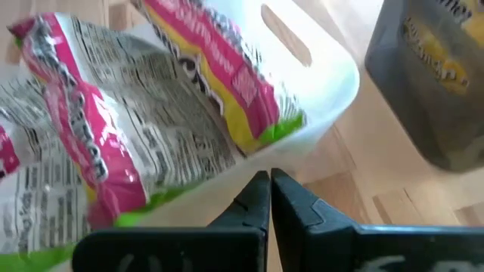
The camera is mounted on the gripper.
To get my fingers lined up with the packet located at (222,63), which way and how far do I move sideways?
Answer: Left by 2.3 centimeters.
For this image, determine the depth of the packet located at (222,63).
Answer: About 12.9 centimeters.
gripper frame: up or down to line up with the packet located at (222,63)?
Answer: Up.
